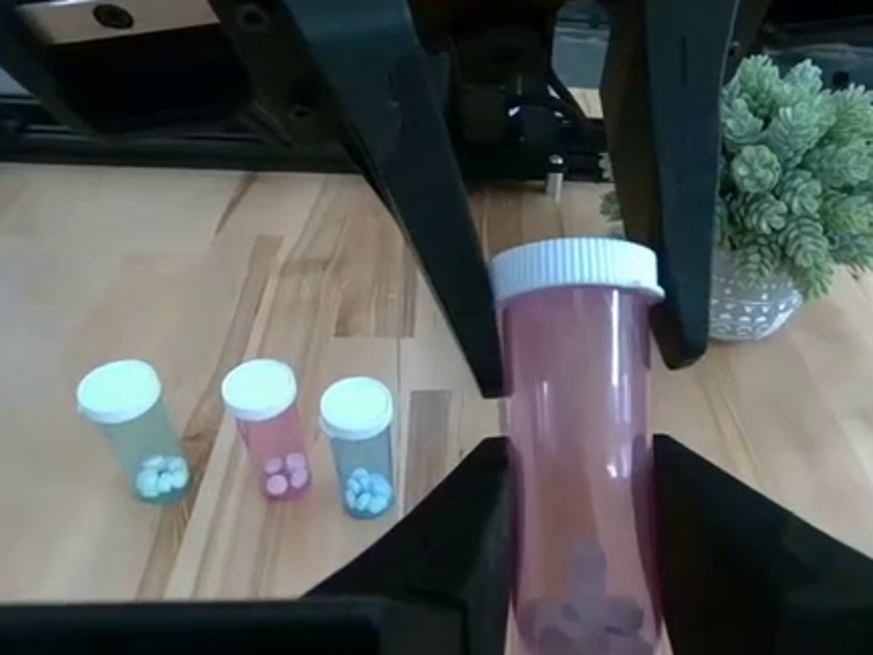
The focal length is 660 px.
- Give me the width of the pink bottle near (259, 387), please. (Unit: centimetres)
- It measures about 2.2 cm.
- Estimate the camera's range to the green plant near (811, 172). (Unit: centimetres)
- It's 30.3 cm away.
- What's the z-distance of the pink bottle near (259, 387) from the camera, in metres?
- 0.246 m or so.
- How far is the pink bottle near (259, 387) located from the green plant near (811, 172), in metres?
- Roughly 0.259 m.
